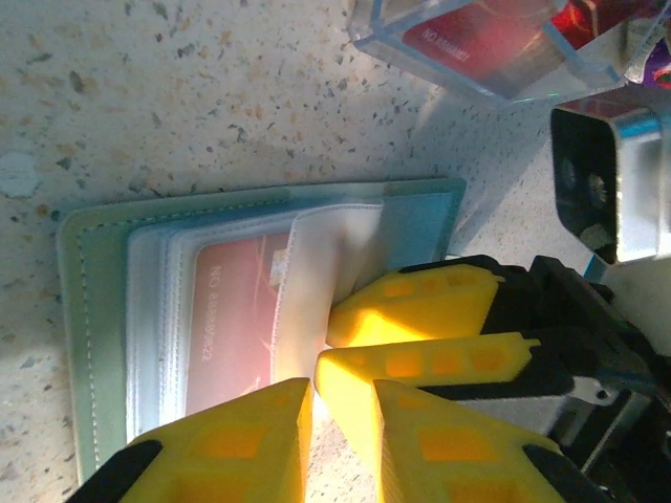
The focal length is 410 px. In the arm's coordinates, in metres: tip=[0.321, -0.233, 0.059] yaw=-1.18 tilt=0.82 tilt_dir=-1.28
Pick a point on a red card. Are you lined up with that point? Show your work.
Red card: pixel (236, 326)
Going straight down, the gripper lands at: (251, 329)
Offset right in the picture ~ -0.004 m
Offset up in the picture ~ 0.004 m
Picture right, in the arm's axes = (cos(yaw), sin(yaw)) = (cos(-1.18), sin(-1.18)) = (0.381, -0.925)
Picture up, in the arm's axes = (-sin(yaw), cos(yaw)) = (0.925, 0.381)
Move = offset right * picture right + offset up * picture up = -0.004 * (0.381, -0.925) + 0.004 * (0.925, 0.381) = (0.002, 0.005) m
Goal = tip + move = (0.321, -0.233) + (0.002, 0.005) = (0.323, -0.228) m
Length of the move = sqrt(0.002**2 + 0.005**2) = 0.005 m
Lined up (within 0.02 m)? 0.005 < 0.02, so yes
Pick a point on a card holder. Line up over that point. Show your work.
Card holder: pixel (101, 313)
Going straight down, the gripper lands at: (251, 329)
Offset right in the picture ~ -0.031 m
Offset up in the picture ~ 0.017 m
Picture right, in the arm's axes = (cos(yaw), sin(yaw)) = (cos(-1.18), sin(-1.18)) = (0.381, -0.925)
Picture up, in the arm's axes = (-sin(yaw), cos(yaw)) = (0.925, 0.381)
Move = offset right * picture right + offset up * picture up = -0.031 * (0.381, -0.925) + 0.017 * (0.925, 0.381) = (0.004, 0.035) m
Goal = tip + move = (0.321, -0.233) + (0.004, 0.035) = (0.325, -0.198) m
Length of the move = sqrt(0.004**2 + 0.035**2) = 0.035 m
Lined up before moving (within 0.02 m)? 0.035 >= 0.02, so no
